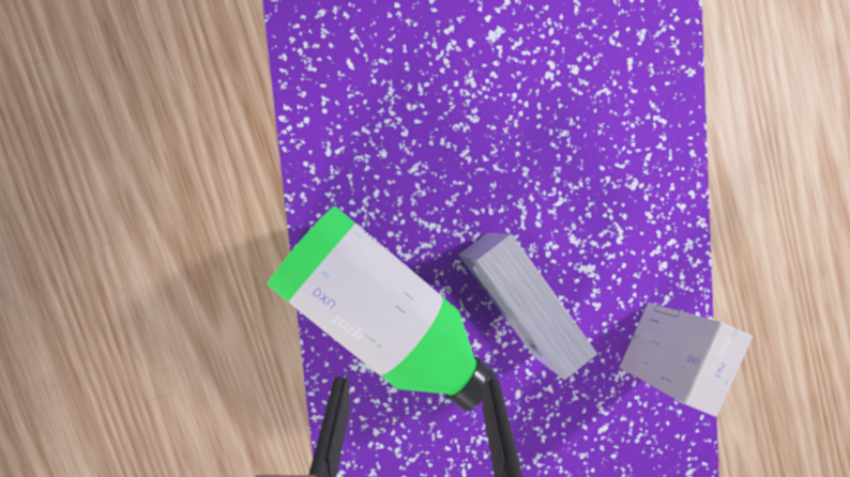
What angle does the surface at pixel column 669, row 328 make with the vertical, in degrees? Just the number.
0
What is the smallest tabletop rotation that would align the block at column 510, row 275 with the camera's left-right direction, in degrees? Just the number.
53
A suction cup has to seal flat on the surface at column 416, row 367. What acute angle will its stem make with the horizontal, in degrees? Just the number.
74
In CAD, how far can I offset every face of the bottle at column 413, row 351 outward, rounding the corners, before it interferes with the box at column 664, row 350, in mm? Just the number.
97
